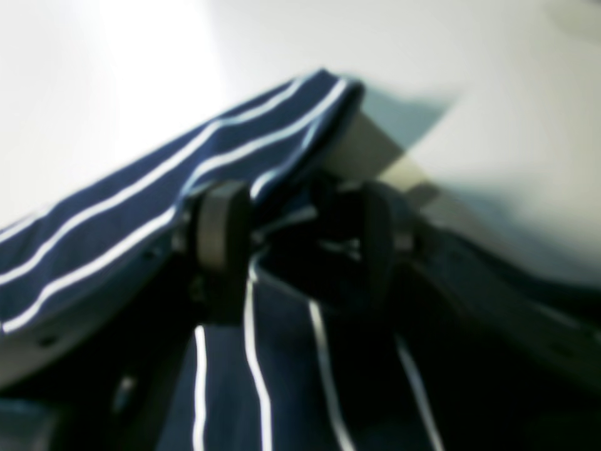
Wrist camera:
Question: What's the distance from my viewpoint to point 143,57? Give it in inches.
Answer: around 9.5 inches

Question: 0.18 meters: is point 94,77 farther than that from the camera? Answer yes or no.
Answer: yes

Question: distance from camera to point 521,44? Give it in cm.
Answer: around 14.7 centimeters

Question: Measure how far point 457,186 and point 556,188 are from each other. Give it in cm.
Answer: around 3.3 centimeters

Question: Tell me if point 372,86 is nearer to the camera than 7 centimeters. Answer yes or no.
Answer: no

